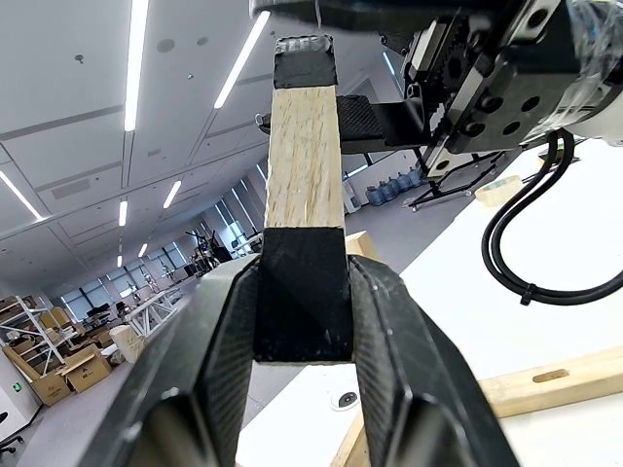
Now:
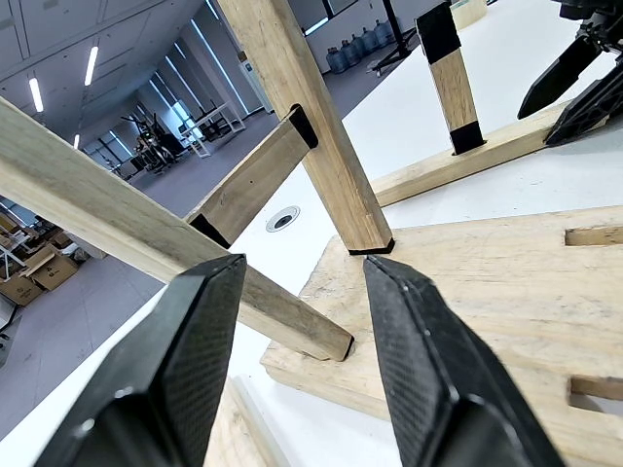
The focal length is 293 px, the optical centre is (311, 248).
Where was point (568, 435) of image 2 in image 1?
out of view
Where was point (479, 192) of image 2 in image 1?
[571, 434]
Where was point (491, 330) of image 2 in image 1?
out of view
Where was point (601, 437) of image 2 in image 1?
out of view
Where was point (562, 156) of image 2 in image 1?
out of view
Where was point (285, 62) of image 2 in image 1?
hidden
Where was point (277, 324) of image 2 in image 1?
out of view
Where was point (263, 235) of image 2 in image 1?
[326, 418]
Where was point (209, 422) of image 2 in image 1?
on the gripper
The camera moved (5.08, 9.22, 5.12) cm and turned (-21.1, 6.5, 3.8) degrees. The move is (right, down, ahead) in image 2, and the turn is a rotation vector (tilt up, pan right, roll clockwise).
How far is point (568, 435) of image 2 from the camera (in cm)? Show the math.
Same point in image 1: out of view, so can't triangulate
Depth ≈ 10.5 cm
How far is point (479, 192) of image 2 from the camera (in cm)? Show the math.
Same point in image 1: (571, 434)
Lens distortion: small
Without the rotation = (571, 434) rotated by (21.1, -6.5, -3.8) degrees = (496, 286)
Shift in y = 286 - 192 = 94 px
Pixels from centre = 286 - 248 = 38 px
Depth = (focal length × move down - pixels from centre × move ahead) / shift = (293 × 9.22 - 38 × 5.12) / 94 = (2701.46 - 194.56) / 94 = 2506.9 / 94 = 26.7 cm
